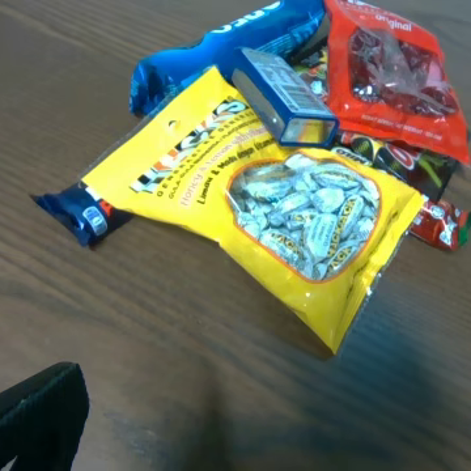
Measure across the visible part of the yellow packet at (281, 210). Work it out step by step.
Physical span ≈ 15.3 cm
Endpoints: (147, 124), (377, 272)
Span in the image = √((377 − 147)² + (272 − 124)²) = 274 px
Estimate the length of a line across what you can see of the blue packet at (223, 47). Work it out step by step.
Physical span ≈ 3.0 cm
Endpoints: (215, 28), (233, 69)
Span in the image = √((233 − 215)² + (69 − 28)²) = 45 px
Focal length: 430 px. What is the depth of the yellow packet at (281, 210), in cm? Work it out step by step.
Distance from the camera = focal length × physical span / span in the image = 430 × 15.3 / 274 = 24.0 cm
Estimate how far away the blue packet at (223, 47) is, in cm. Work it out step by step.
Distance from the camera = focal length × physical span / span in the image = 430 × 3.0 / 45 = 28.7 cm
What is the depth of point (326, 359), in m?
0.214
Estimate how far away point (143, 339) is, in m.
0.203
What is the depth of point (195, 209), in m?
0.210
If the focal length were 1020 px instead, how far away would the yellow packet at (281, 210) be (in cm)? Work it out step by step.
Distance from the camera = focal length × physical span / span in the image = 1020 × 15.3 / 274 = 57.0 cm
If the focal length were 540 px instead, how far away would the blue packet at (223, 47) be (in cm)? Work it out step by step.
Distance from the camera = focal length × physical span / span in the image = 540 × 3.0 / 45 = 36.0 cm
